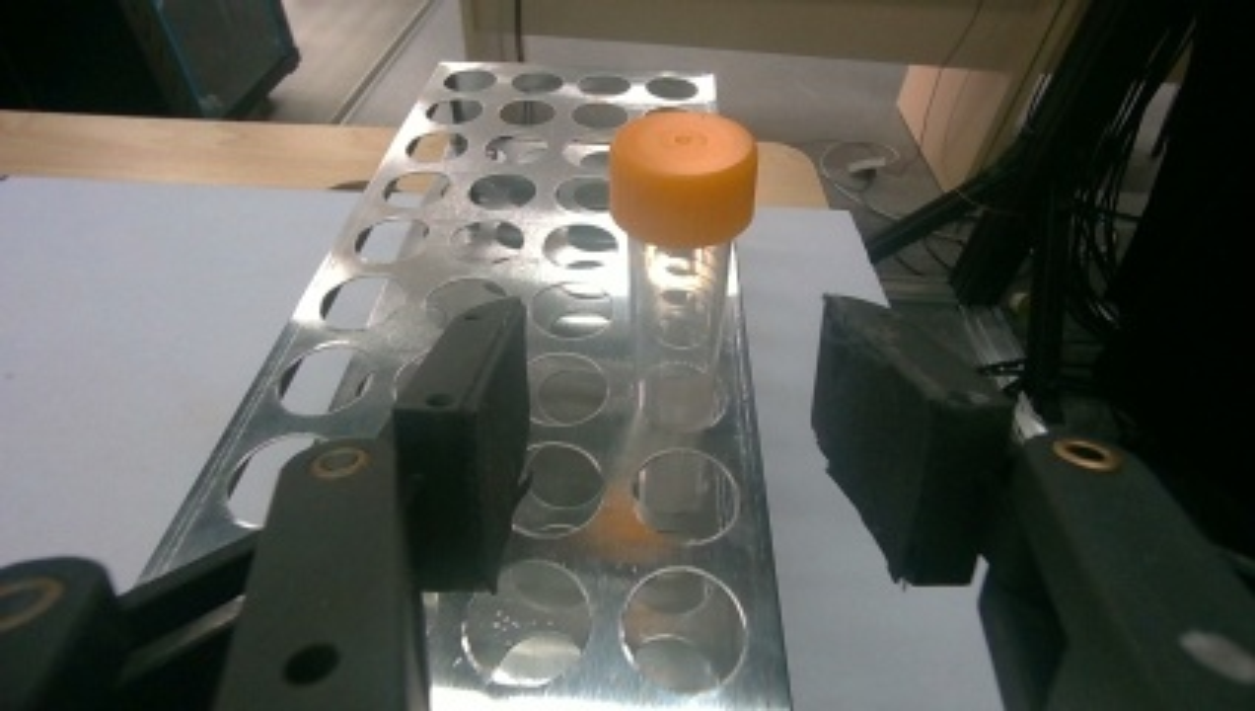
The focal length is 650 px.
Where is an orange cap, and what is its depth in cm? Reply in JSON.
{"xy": [682, 179], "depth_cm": 8.5}
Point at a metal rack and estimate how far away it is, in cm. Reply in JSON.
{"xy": [489, 191], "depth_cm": 18.6}
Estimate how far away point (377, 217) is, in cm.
17.0
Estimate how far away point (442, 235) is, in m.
0.166
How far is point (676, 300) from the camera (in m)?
0.102
